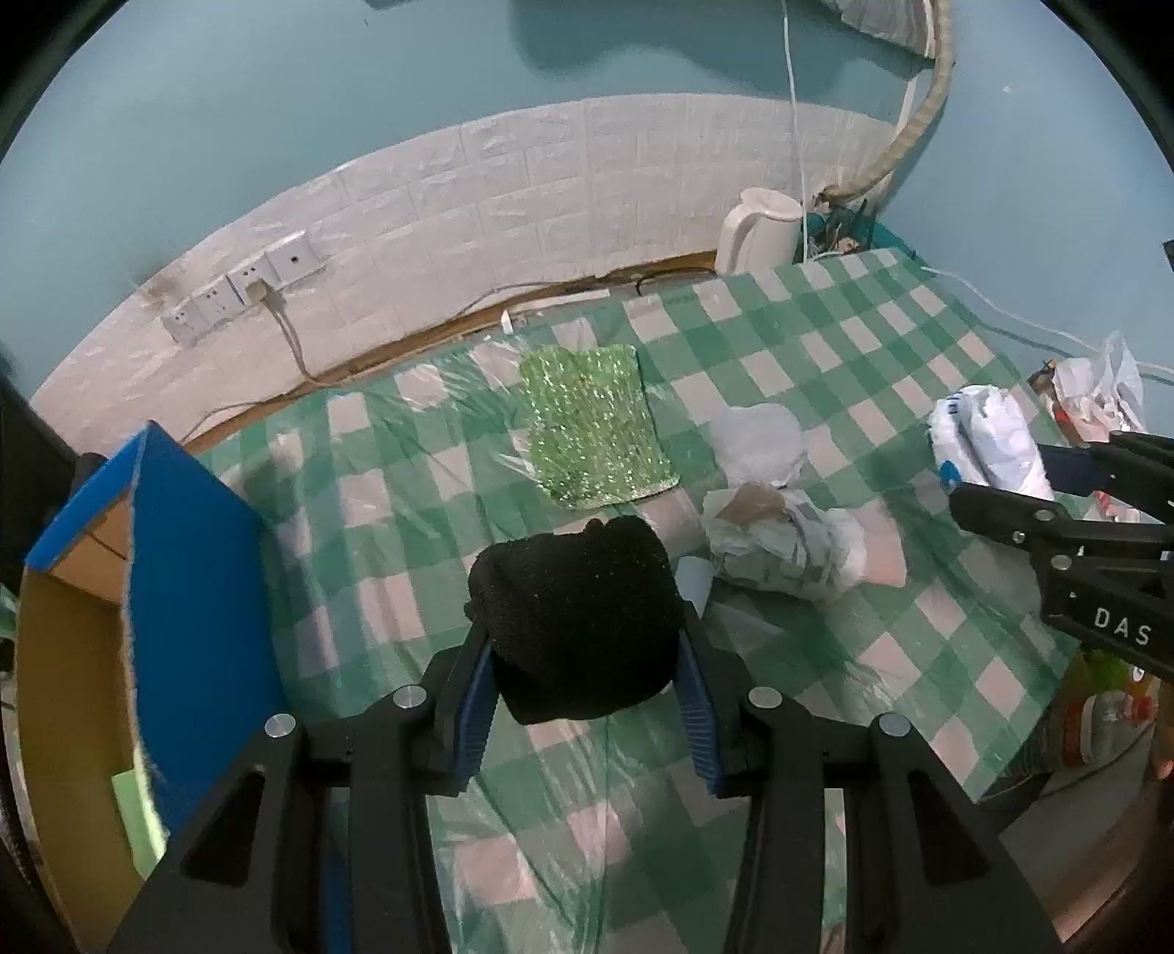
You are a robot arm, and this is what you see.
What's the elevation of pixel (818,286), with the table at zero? About 0.9 inches.
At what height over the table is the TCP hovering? About 3.2 inches.
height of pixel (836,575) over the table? About 1.0 inches.
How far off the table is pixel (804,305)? About 0.6 inches.
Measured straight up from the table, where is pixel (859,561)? About 1.2 inches.
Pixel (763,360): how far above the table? About 0.0 inches.
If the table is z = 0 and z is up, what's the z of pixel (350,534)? About 0.0 inches.
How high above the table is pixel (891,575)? About 1.1 inches.
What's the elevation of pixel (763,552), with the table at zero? About 1.2 inches.
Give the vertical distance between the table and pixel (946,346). About 1.0 inches.
